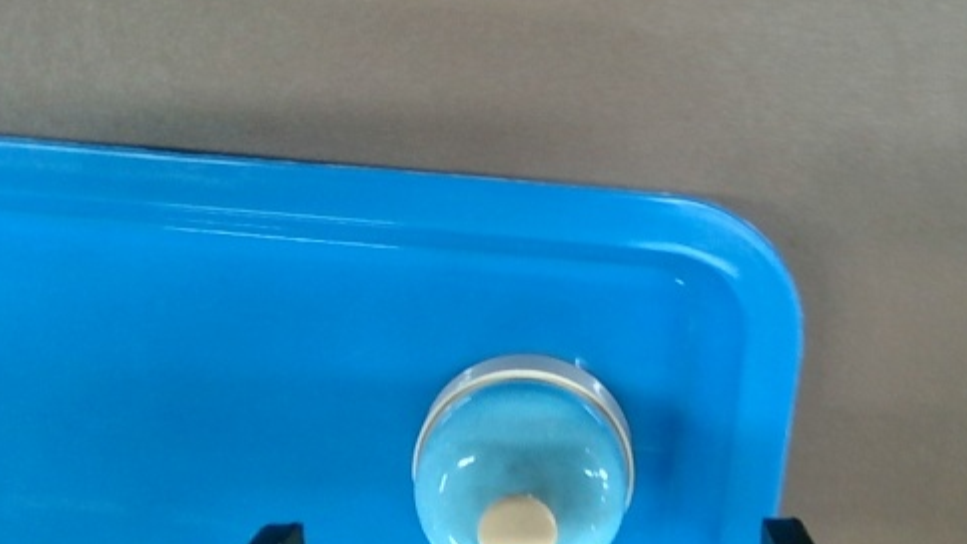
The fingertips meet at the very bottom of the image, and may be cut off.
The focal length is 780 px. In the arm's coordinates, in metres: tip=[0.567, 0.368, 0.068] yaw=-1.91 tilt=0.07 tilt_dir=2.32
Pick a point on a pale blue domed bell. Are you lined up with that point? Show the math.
Pale blue domed bell: at (522, 473)
Going straight down, the gripper lands at: (544, 466)
Error right in the picture ≈ -0.006 m
Error up in the picture ≈ -0.002 m
Picture right, in the arm's axes = (cos(yaw), sin(yaw)) = (cos(-1.91), sin(-1.91)) = (-0.333, -0.943)
Picture up, in the arm's axes = (-sin(yaw), cos(yaw)) = (0.943, -0.333)
Move = error right × picture right + error up × picture up = -0.006 × (-0.333, -0.943) + (-0.002) × (0.943, -0.333) = (0.000, 0.006) m
Target = tip + move = (0.567, 0.368) + (0.000, 0.006) = (0.567, 0.374) m
Distance to move = √(0.000² + 0.006²) = 0.006 m
Lined up (within 0.02 m)? 0.006 < 0.02, so yes
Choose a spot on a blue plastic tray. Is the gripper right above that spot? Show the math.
Blue plastic tray: at (180, 331)
Going straight down, the gripper lands at: (544, 466)
Error right in the picture ≈ -0.109 m
Error up in the picture ≈ 0.027 m
Picture right, in the arm's axes = (cos(yaw), sin(yaw)) = (cos(-1.91), sin(-1.91)) = (-0.333, -0.943)
Picture up, in the arm's axes = (-sin(yaw), cos(yaw)) = (0.943, -0.333)
Move = error right × picture right + error up × picture up = -0.109 × (-0.333, -0.943) + 0.027 × (0.943, -0.333) = (0.062, 0.094) m
Target = tip + move = (0.567, 0.368) + (0.062, 0.094) = (0.629, 0.462) m
Distance to move = √(0.062² + 0.094²) = 0.113 m
Lined up (within 0.02 m)? 0.113 ≥ 0.02, so no
